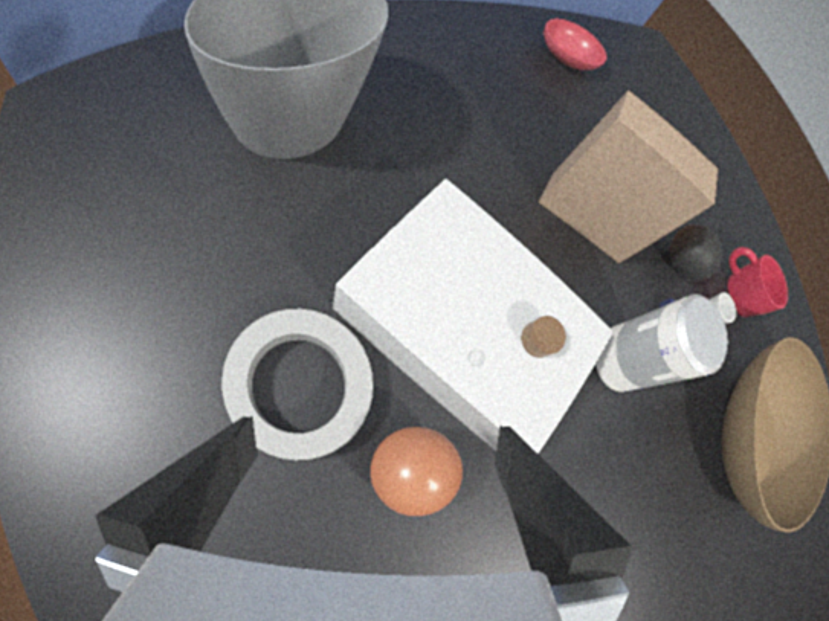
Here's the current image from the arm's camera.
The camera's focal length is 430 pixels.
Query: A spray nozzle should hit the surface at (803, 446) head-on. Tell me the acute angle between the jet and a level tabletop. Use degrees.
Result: 31°.
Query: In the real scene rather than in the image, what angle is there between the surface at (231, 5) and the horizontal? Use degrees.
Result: 83°.
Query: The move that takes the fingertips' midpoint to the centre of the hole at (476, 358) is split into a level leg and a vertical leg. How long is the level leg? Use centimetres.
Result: 11 centimetres.
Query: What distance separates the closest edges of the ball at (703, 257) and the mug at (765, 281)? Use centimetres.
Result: 6 centimetres.
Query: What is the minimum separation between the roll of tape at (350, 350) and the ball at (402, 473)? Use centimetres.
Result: 2 centimetres.
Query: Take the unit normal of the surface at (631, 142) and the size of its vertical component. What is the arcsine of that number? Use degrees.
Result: 1°.
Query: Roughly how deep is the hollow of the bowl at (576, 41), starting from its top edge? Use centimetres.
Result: 3 centimetres.
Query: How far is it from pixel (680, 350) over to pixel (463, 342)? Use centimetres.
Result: 17 centimetres.
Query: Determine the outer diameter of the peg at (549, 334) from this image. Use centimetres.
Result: 3 centimetres.
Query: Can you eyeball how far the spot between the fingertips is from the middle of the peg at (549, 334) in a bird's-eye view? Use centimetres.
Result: 16 centimetres.
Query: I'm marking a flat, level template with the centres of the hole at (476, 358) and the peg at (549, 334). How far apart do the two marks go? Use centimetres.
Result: 5 centimetres.
